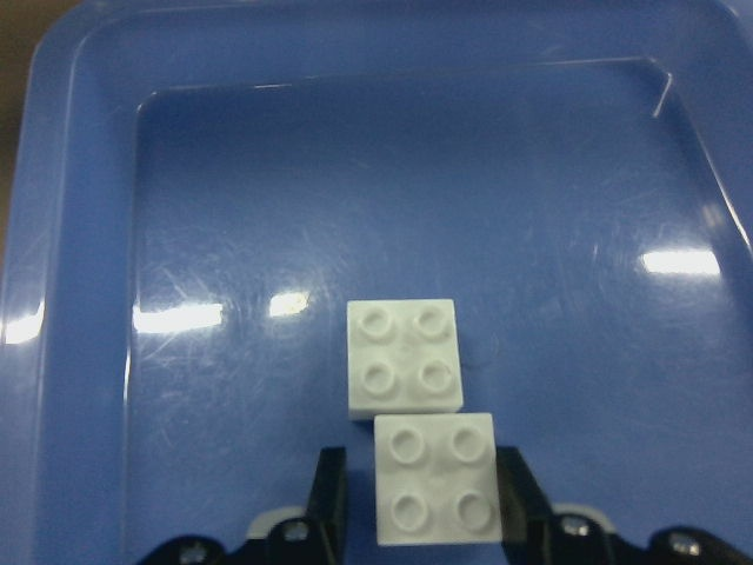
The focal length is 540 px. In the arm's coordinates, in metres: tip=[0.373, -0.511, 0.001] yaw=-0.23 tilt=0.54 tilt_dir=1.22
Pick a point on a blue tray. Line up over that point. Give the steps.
Blue tray: pixel (534, 164)
Where the gripper would land: (420, 483)
Error right in the image ≈ 0.049 m
Error up in the image ≈ 0.113 m
Image right, in the arm's axes = (cos(yaw), sin(yaw)) = (cos(-0.23), sin(-0.23)) = (0.974, -0.228)
Image up, in the arm's axes = (-sin(yaw), cos(yaw)) = (0.228, 0.974)
Move = error right × image right + error up × image up = 0.049 × (0.974, -0.228) + 0.113 × (0.228, 0.974) = (0.073, 0.099) m
Goal = tip + move = (0.373, -0.511) + (0.073, 0.099) = (0.446, -0.412) m
Length of the move = √(0.073² + 0.099²) = 0.123 m
Lined up before the move (within 0.02 m)? 0.123 ≥ 0.02, so no
